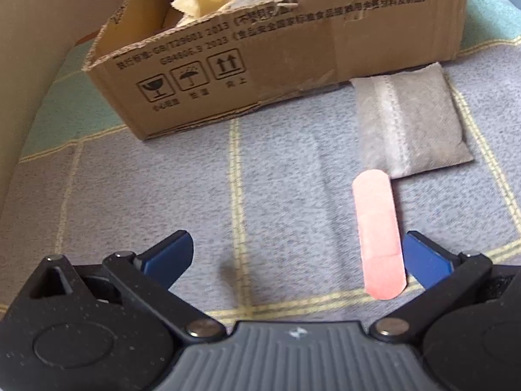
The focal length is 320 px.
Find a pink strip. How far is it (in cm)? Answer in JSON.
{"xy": [376, 217], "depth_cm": 16.1}
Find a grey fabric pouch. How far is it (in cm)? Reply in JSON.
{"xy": [409, 127], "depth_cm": 17.2}
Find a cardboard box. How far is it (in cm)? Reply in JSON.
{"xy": [166, 79], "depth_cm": 18.0}
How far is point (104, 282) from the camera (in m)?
0.080
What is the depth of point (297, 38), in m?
0.178
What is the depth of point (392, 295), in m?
0.137
